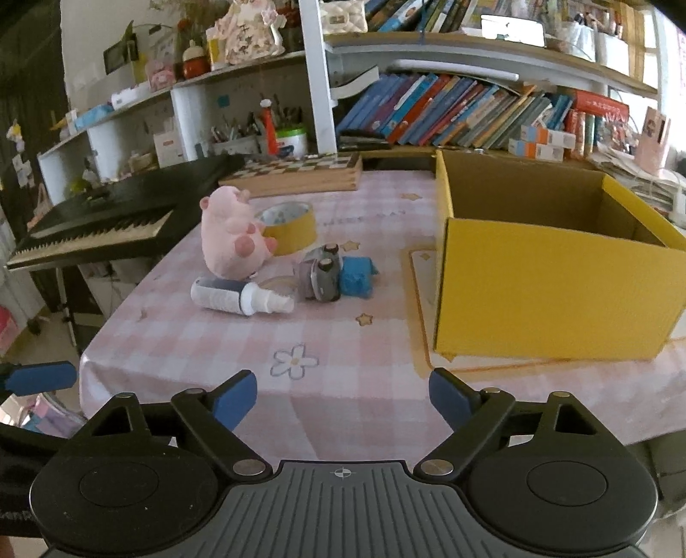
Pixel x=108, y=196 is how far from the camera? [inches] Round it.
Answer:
29 in
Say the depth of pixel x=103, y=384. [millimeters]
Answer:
301 mm
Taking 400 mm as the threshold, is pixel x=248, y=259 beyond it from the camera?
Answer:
no
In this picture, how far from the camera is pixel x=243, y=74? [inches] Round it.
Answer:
32 in
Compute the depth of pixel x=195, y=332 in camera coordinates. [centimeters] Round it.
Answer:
31 cm
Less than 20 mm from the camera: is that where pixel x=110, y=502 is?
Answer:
no
